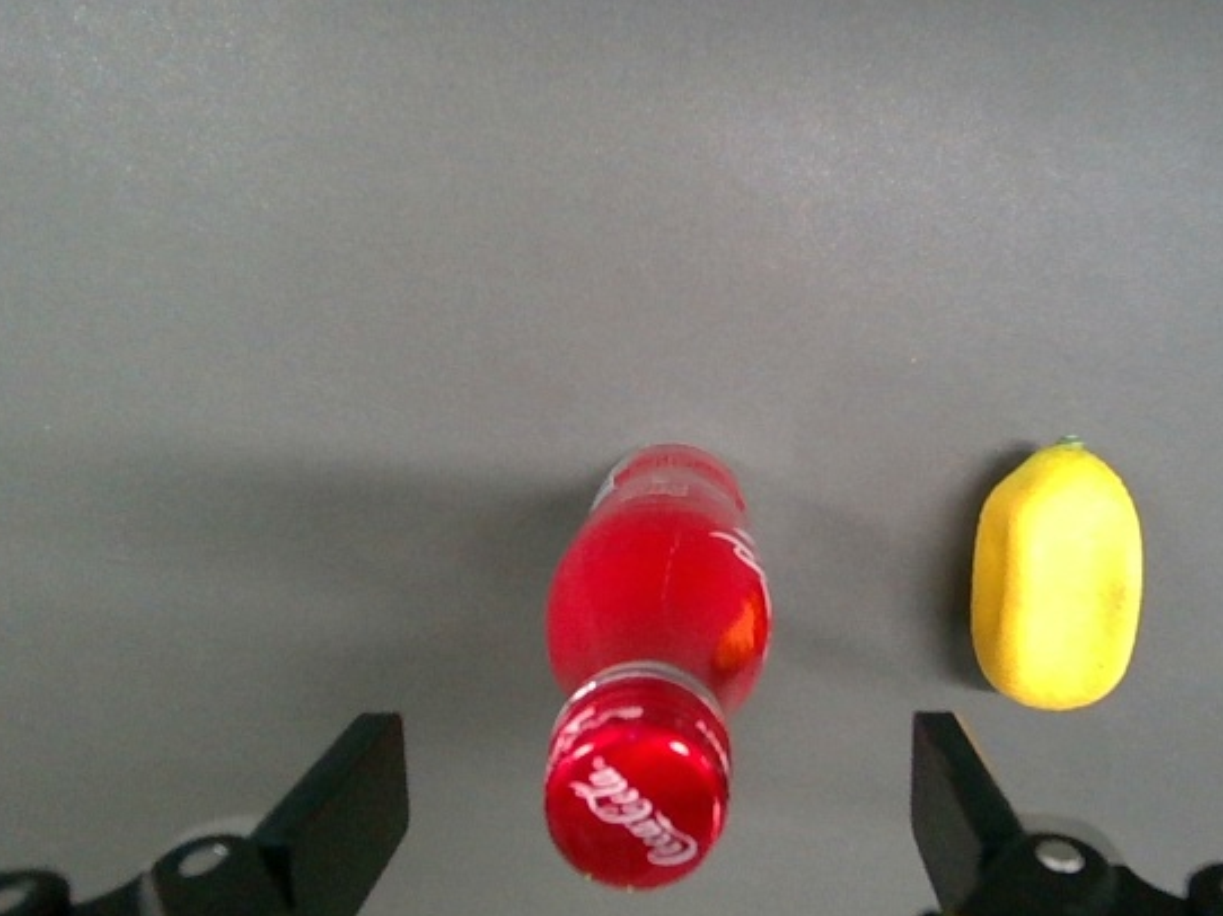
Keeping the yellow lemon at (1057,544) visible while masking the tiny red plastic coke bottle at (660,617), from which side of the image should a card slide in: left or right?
Left.
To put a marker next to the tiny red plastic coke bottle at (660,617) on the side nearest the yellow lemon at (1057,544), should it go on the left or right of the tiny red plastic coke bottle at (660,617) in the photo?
Right.
